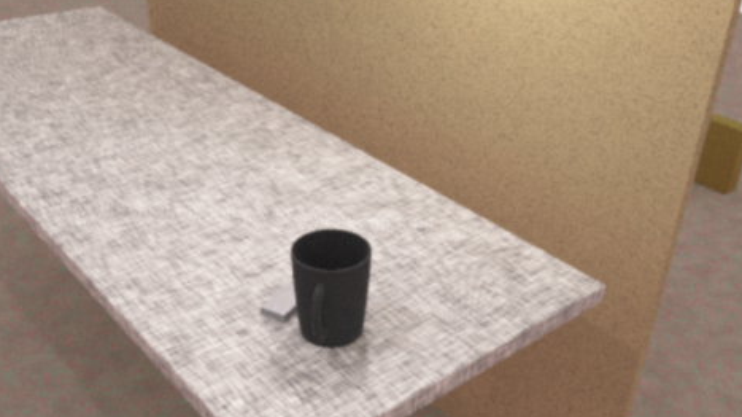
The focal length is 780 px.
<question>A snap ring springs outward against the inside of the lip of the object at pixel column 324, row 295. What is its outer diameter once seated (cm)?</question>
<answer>9.1</answer>
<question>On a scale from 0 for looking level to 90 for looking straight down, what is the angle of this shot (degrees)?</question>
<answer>29</answer>
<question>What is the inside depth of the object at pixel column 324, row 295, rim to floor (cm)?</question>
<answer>11.6</answer>
